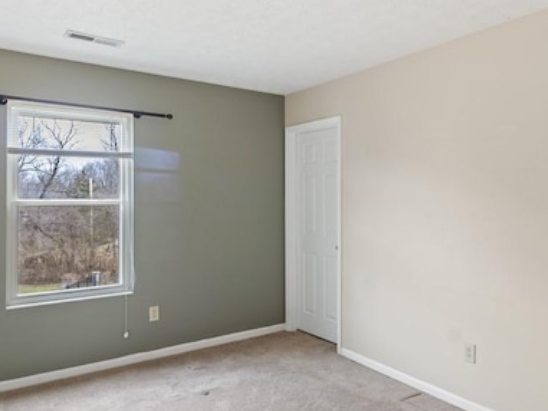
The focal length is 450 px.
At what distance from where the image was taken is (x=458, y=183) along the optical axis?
293cm

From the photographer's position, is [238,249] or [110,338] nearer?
[110,338]

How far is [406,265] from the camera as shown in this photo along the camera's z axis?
3288 millimetres

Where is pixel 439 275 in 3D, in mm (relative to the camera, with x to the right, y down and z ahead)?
(1119, 472, 3051)

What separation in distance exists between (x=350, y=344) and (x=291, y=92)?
2.40 metres

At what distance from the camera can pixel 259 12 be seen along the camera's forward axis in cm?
257

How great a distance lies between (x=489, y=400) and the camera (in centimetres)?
274

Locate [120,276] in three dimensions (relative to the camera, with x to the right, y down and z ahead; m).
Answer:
(-1.25, 0.58, 3.71)

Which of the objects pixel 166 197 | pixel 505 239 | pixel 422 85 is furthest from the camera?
pixel 166 197

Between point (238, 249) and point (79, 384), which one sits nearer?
point (79, 384)

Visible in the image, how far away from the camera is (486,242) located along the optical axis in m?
2.76

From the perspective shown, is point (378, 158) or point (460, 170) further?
point (378, 158)

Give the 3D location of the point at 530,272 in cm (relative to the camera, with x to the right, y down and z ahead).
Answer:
(145, 38, 255)

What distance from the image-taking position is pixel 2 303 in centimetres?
318

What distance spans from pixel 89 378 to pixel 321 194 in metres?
2.44

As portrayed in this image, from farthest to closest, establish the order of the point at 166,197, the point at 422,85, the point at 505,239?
the point at 166,197 > the point at 422,85 > the point at 505,239

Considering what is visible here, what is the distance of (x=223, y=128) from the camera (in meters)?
4.18

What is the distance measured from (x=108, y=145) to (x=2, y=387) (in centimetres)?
189

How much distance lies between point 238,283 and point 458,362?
2052 mm

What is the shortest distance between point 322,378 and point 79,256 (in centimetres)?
208

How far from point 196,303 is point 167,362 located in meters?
0.56

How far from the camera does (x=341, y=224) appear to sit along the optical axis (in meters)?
3.87

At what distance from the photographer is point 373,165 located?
3.56 metres
